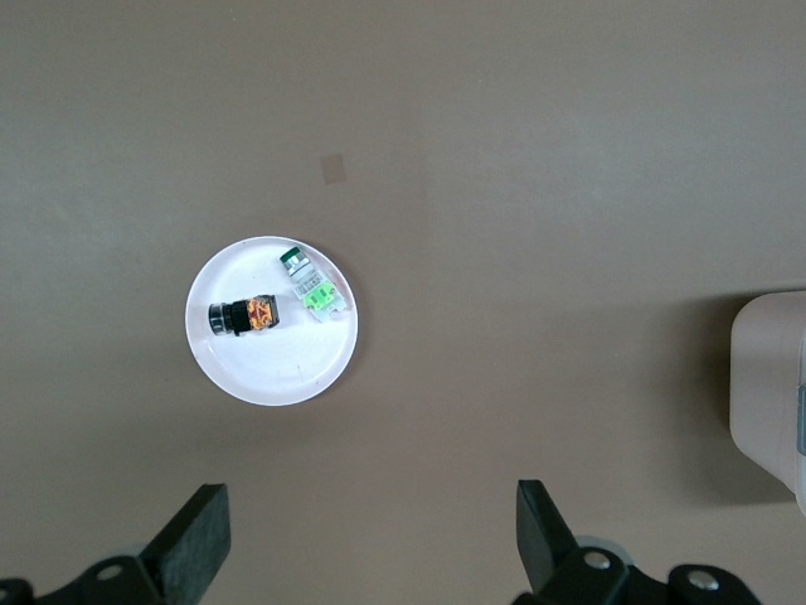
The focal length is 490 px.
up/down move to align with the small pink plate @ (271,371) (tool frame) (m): 0.042 down
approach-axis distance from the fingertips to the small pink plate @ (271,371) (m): 0.382
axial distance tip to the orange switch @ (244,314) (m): 0.351
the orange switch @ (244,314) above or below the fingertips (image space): above
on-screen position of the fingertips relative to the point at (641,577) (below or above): above
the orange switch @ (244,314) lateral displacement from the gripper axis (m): 0.160 left
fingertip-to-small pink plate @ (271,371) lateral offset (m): 0.143 left
